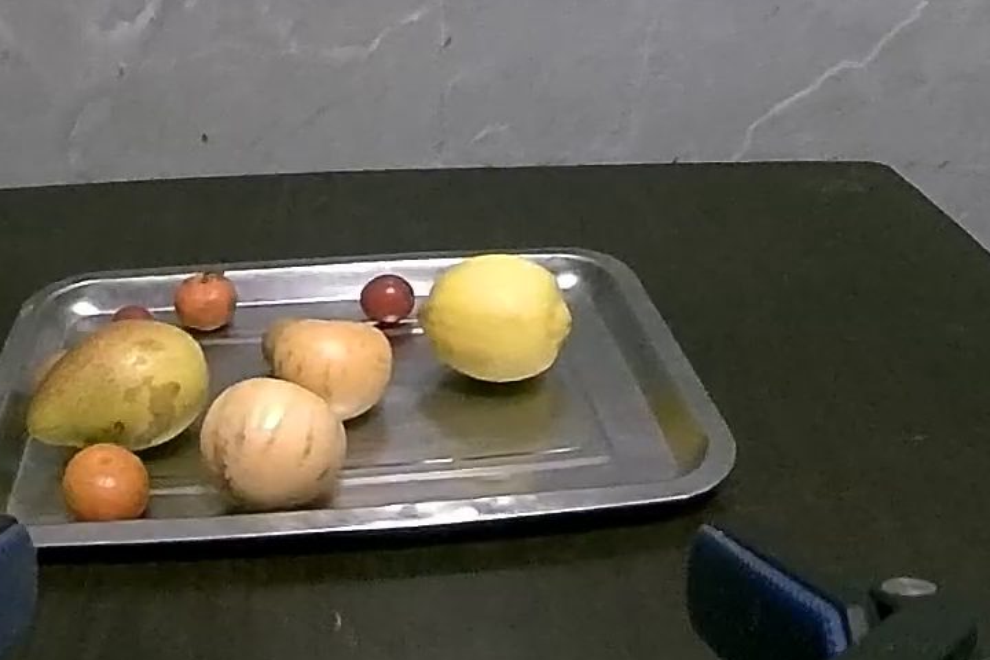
From where the picture was taken, the small round fruit at x=103, y=481 is about 34 centimeters away.
A gripper closing on the yellowish fruit at x=492, y=314 needs an opening of about 6 centimeters.
In this image, the depth of the yellowish fruit at x=492, y=314 is roughly 40 centimeters.
Looking through the camera, the tray at x=623, y=426 is about 40 centimeters away.
